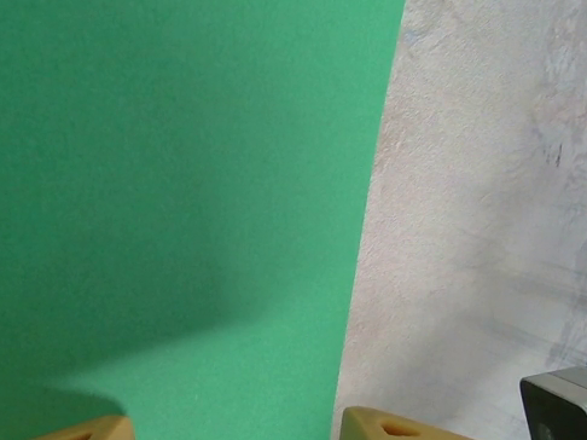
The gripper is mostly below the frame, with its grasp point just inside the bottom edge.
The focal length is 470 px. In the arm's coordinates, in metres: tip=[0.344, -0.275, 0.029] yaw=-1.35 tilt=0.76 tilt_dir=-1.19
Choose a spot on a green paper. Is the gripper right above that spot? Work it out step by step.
Green paper: at (166, 131)
Where the gripper would land: (187, 398)
Error right in the image: about -0.004 m
Error up in the image: about 0.057 m
Image right, in the arm's axes = (cos(yaw), sin(yaw)) = (cos(-1.35), sin(-1.35)) = (0.219, -0.976)
Image up, in the arm's axes = (-sin(yaw), cos(yaw)) = (0.976, 0.219)
Move = error right * image right + error up * image up = -0.004 * (0.219, -0.976) + 0.057 * (0.976, 0.219) = (0.055, 0.016) m
New position = tip + move = (0.344, -0.275) + (0.055, 0.016) = (0.399, -0.259) m
Length of the move = sqrt(0.055^2 + 0.016^2) = 0.057 m
Lined up (within 0.02 m)? 0.057 >= 0.02, so no
